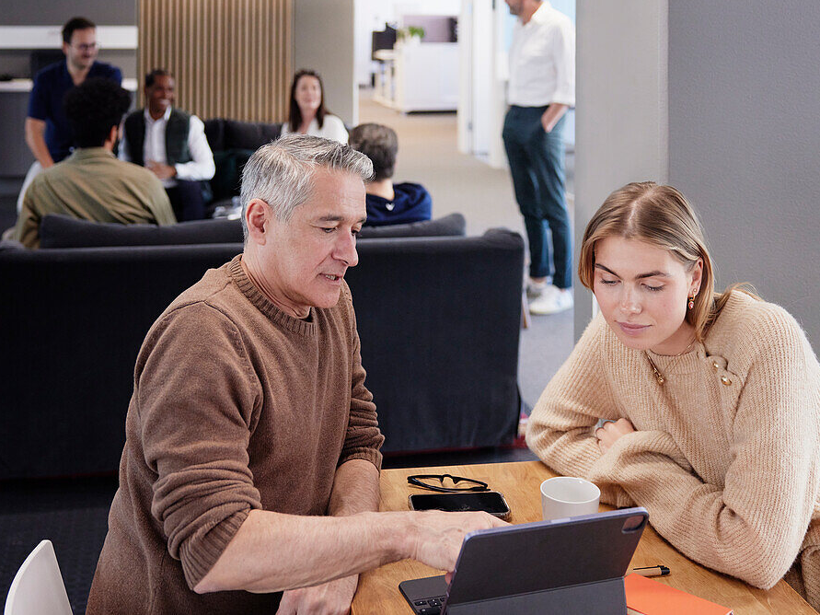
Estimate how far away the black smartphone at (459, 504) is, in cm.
168.3
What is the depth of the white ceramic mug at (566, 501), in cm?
155.9
